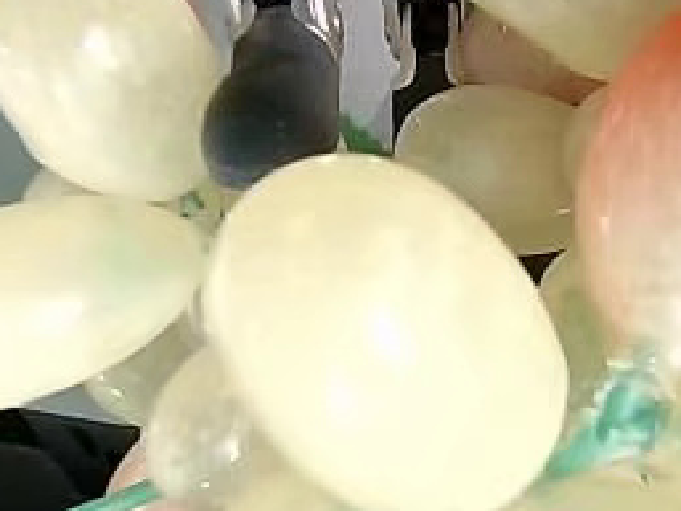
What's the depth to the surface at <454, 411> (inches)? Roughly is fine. Its depth is about 3 in.
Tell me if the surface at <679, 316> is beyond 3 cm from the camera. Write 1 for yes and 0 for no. 1
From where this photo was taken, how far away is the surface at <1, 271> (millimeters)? The surface at <1, 271> sits about 109 mm away.
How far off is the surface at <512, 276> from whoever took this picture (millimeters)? 77 mm, roughly.
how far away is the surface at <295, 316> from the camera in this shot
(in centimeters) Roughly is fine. That's 7 cm.
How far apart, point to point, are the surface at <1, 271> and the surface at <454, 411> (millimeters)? Just about 62 mm.
